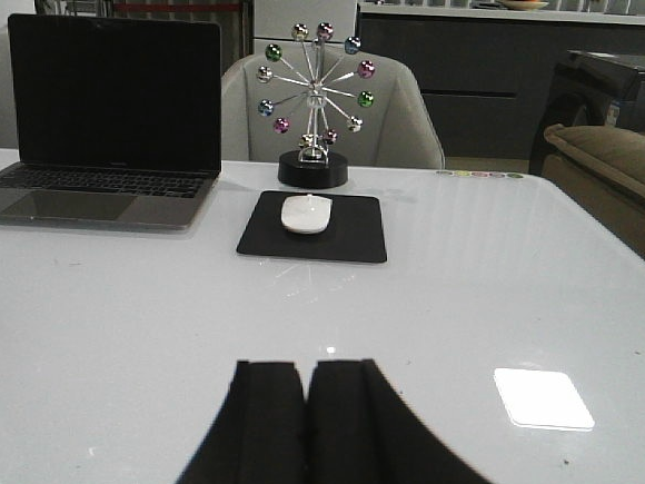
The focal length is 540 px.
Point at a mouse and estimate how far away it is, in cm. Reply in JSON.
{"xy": [306, 215], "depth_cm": 63.2}
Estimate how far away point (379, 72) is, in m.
0.929
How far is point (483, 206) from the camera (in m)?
0.726
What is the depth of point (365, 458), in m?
0.087
